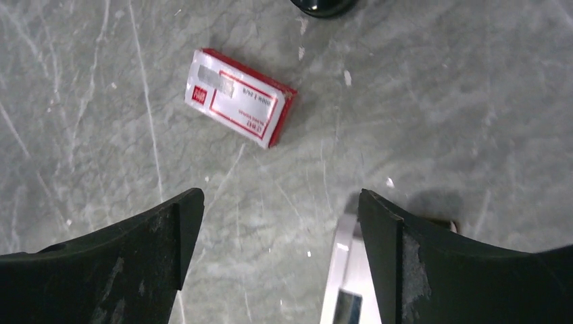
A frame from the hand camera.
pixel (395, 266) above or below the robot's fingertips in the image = below
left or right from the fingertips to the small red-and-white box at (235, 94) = left
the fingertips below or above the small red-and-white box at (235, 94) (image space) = below
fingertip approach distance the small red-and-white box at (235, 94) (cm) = 6.5
